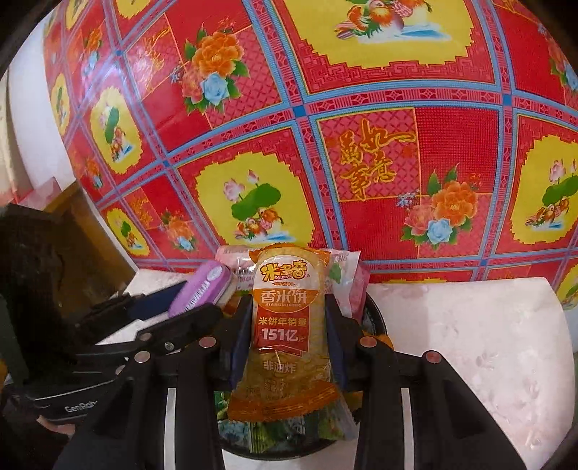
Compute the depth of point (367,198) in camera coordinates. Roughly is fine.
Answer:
0.16 meters
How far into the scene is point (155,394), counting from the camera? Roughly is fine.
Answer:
0.05 meters
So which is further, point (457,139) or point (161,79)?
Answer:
point (161,79)
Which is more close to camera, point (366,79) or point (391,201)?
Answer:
point (366,79)
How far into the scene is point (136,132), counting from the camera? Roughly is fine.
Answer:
0.17 meters
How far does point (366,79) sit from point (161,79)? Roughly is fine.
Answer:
0.16 meters
